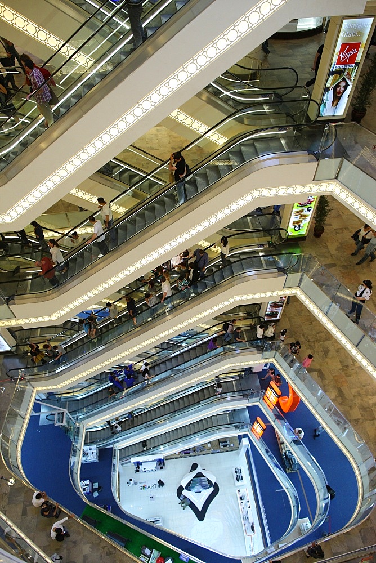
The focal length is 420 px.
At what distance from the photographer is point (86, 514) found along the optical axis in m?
14.6

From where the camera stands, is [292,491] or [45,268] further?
[292,491]

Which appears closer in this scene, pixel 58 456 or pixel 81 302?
pixel 81 302

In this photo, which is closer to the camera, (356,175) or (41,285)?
(356,175)

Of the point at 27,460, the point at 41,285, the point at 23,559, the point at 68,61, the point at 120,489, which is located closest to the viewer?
the point at 68,61

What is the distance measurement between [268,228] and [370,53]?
7.27 meters

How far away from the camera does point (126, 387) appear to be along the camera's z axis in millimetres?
16078

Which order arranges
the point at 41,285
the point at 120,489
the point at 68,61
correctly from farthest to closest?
1. the point at 120,489
2. the point at 41,285
3. the point at 68,61

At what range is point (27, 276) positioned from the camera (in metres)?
10.9

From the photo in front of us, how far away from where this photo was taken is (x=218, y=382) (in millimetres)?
16719

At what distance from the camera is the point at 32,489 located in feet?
38.2

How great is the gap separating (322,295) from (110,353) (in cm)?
660

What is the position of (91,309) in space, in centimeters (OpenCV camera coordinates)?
(-356, 103, 1544)

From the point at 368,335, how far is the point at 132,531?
11.1 metres

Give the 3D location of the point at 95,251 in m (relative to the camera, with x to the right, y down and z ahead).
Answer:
(-2.28, -0.73, 10.30)

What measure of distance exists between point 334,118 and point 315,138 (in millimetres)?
1537

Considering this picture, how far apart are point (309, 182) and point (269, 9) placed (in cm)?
350

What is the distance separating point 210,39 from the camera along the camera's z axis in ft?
21.0

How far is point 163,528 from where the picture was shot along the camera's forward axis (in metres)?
16.2

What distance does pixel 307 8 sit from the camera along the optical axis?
21.6 feet

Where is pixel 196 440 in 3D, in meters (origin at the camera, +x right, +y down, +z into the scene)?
(0.36, 7.11, 18.72)

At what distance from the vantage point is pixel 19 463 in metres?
12.3

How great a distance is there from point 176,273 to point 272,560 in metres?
8.29
